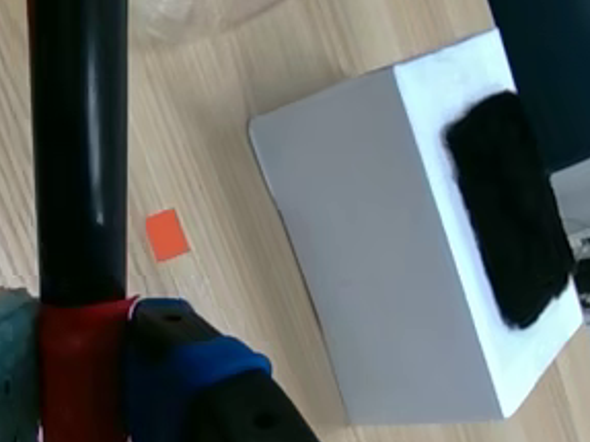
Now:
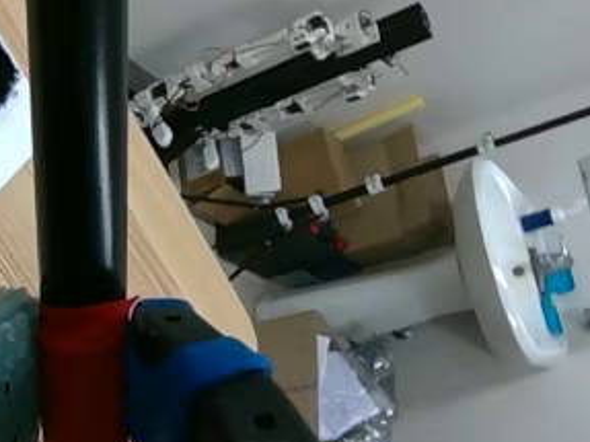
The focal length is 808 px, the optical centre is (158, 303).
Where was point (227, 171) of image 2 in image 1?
hidden
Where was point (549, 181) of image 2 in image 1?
out of view
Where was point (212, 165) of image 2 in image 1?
hidden
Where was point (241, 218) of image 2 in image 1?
hidden
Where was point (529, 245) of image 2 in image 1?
out of view
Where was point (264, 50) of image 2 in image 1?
out of view
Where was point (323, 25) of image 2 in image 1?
out of view
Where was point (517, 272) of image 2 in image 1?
out of view
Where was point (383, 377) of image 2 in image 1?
out of view
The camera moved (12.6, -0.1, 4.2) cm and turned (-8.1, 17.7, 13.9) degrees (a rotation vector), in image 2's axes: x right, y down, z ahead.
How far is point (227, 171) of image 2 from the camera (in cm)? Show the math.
Same point in image 1: hidden, so can't triangulate
Depth by eye ≈ 229.1 cm
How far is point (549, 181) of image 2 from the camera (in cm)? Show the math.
Same point in image 1: out of view, so can't triangulate
Depth by eye ≈ 258.9 cm
